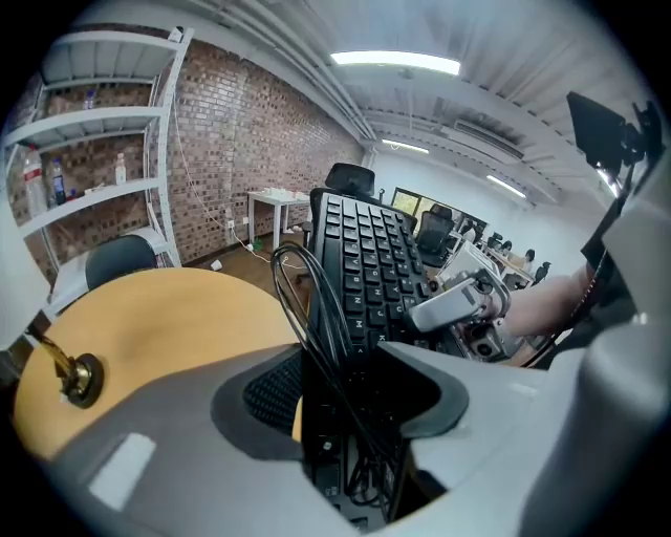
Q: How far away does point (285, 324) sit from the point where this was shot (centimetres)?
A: It's roughly 38.6cm from the lens.
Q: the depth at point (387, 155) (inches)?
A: Depth: 169.9in.
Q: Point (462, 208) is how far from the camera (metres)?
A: Depth: 4.130m.
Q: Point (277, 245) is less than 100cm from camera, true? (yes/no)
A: no
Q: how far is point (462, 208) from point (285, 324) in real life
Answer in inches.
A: roughly 231.6in
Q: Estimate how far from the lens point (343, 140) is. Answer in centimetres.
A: 321.3cm.
